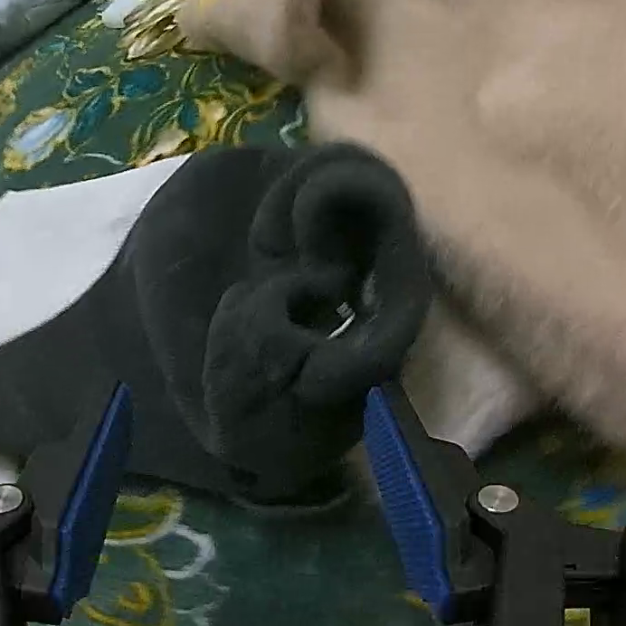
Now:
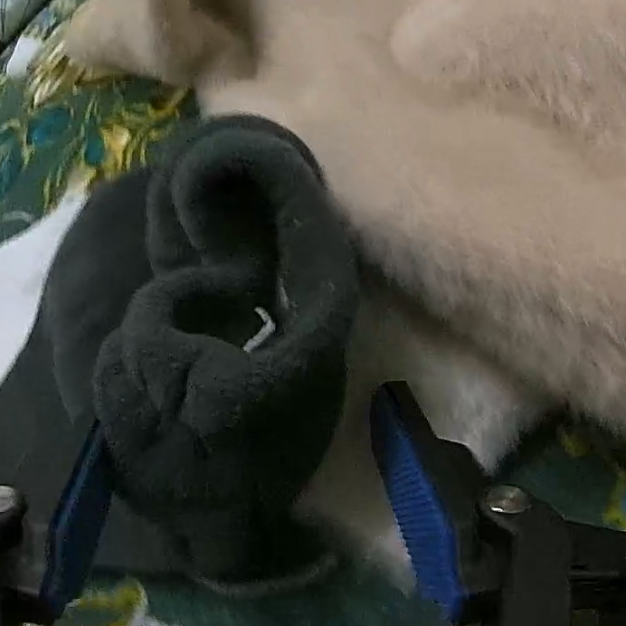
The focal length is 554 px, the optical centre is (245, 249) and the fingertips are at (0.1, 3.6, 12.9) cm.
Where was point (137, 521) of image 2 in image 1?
[201, 454]
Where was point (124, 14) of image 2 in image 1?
[252, 9]
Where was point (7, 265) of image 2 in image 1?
[91, 201]
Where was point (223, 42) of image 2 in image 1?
[333, 55]
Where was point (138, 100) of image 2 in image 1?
[236, 81]
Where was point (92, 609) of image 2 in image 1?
[127, 510]
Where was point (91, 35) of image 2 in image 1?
[211, 17]
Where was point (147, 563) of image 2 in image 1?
[190, 479]
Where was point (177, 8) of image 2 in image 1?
[306, 21]
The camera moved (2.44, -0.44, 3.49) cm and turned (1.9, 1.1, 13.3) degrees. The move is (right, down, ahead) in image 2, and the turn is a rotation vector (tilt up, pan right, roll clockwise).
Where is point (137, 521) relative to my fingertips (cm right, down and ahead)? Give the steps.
In image 1: (201, 454)
Lens distortion: too large to triangulate
Depth by eye ≈ 14.1 cm
Right of the camera ≈ -3.0 cm
Down from the camera ≈ 7.7 cm
From the fingertips = (right, down, depth) - fingertips = (-3.0, 7.7, 14.1) - (0.1, 3.6, 12.9) = (-3.1, 4.1, 1.2) cm
If I closed now, would that point be between the fingertips? no
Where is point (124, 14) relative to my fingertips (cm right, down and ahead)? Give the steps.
In image 1: (252, 9)
Lens distortion: too large to triangulate
Depth by eye ≈ 22.8 cm
Right of the camera ≈ -5.4 cm
Down from the camera ≈ -10.6 cm
From the fingertips = (right, down, depth) - fingertips = (-5.4, -10.6, 22.8) - (0.1, 3.6, 12.9) = (-5.5, -14.2, 9.9) cm
If I closed now, would that point be between the fingertips? no
